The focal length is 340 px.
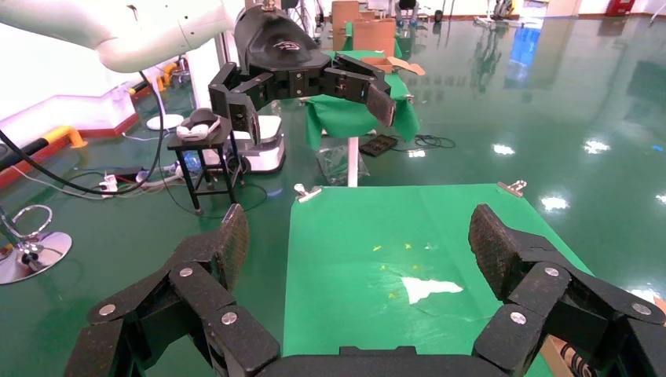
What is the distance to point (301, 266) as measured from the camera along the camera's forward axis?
39.74 inches

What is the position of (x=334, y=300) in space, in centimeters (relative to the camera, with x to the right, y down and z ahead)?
(-0.3, 28.4, 90.1)

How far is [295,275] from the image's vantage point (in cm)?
98.2

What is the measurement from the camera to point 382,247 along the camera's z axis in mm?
1075

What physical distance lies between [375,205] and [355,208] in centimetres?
7.7

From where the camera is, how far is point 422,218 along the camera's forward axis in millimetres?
1200

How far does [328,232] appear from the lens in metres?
1.145

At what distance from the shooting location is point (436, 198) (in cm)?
130.5

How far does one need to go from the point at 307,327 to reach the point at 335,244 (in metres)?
0.310

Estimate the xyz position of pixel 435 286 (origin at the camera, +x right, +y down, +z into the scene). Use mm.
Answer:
(274, 257, 936)

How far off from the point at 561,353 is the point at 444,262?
1.211ft

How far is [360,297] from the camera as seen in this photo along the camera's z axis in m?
0.906

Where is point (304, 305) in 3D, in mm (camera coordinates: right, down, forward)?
(-80, 294, 885)

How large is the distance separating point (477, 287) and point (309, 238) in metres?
0.519

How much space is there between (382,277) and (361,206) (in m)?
0.347

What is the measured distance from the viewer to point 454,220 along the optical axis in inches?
46.76

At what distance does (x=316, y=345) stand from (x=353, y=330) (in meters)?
0.094

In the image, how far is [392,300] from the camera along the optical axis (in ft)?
2.948
